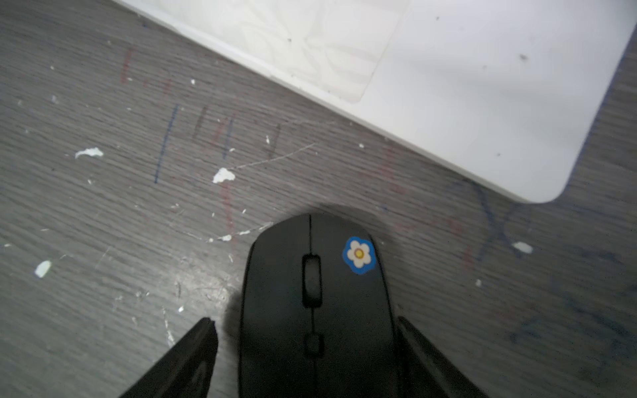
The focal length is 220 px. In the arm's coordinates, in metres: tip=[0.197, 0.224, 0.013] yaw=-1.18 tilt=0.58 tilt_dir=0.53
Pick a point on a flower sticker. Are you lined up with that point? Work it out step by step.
Flower sticker: pixel (359, 255)
Where the gripper would land: (308, 327)
Offset right in the image: about 0.021 m
Offset up in the image: about 0.029 m
Image right, in the arm's axes = (cos(yaw), sin(yaw)) = (cos(-1.18), sin(-1.18)) = (0.381, -0.925)
Image up, in the arm's axes = (-sin(yaw), cos(yaw)) = (0.925, 0.381)
Move = offset right * image right + offset up * image up = 0.021 * (0.381, -0.925) + 0.029 * (0.925, 0.381) = (0.035, -0.008) m
Target = tip + move = (0.197, 0.224) + (0.035, -0.008) = (0.232, 0.216) m
Distance to move = sqrt(0.035^2 + (-0.008)^2) = 0.036 m
Lined up (within 0.02 m)? 0.036 >= 0.02, so no
